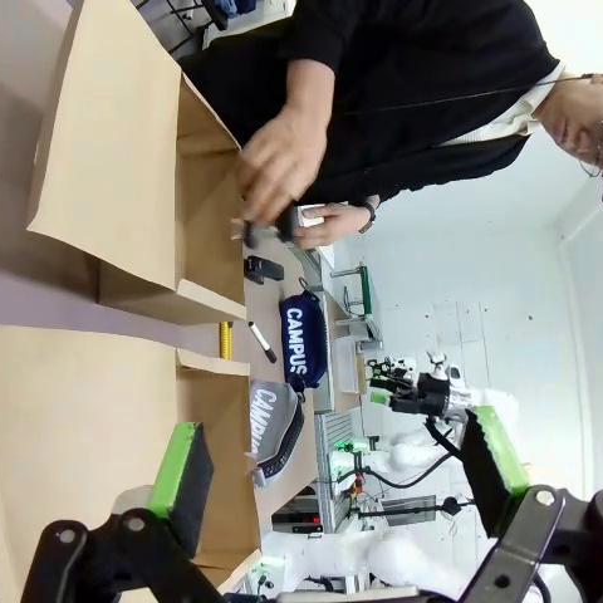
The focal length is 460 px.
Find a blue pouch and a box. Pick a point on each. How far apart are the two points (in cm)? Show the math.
Blue pouch: at (304, 339), depth ≈ 102.8 cm
Box: at (69, 413), depth ≈ 26.0 cm
Difference across the image ≈ 13.6 cm
Depth difference = 102.8 - 26.0 = 76.8 cm
Straight-line distance = √(difference across the image² + depth difference²) = √(13.6² + 76.8²) = 78.0 cm
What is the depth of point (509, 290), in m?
3.62
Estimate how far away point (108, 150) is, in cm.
28.9
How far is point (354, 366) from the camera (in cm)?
254.9
